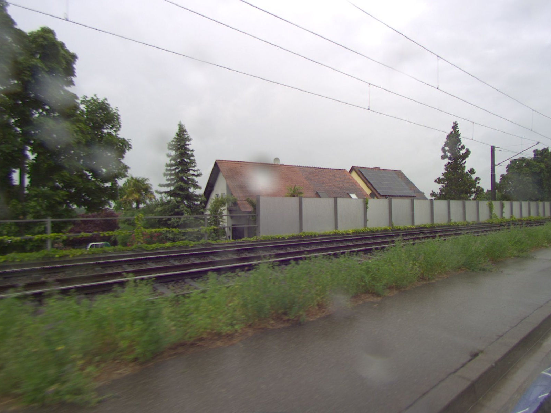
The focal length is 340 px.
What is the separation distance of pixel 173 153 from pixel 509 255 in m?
21.7

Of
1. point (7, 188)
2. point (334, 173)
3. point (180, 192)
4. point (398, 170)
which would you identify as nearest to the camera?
point (7, 188)

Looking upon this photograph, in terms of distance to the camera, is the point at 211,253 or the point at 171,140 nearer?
the point at 211,253

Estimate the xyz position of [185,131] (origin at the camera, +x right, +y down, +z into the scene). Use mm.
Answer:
(-6556, -5234, 24880)

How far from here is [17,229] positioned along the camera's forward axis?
10.6m

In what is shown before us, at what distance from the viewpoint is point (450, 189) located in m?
45.9

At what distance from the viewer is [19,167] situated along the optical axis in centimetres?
1090

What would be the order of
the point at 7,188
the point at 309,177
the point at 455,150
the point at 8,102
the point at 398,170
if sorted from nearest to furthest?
1. the point at 8,102
2. the point at 7,188
3. the point at 309,177
4. the point at 455,150
5. the point at 398,170

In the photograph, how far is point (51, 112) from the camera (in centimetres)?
1303

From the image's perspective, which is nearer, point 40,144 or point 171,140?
point 40,144

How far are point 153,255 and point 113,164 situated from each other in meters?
4.95

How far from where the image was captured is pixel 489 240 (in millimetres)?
8486

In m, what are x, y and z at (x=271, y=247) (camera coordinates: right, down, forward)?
(-0.14, 1.46, 12.64)

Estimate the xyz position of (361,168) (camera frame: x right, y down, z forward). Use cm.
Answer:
(1187, -505, 4711)

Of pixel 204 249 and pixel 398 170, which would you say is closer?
pixel 204 249

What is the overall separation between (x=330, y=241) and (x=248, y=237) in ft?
11.4

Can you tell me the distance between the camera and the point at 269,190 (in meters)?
33.3

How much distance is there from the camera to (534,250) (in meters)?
10.2

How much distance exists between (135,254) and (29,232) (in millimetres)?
3555

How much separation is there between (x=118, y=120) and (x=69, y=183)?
3.11 meters

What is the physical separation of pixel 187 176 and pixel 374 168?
32.0 meters

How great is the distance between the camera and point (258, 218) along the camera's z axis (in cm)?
1460

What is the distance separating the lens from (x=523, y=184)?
3924cm
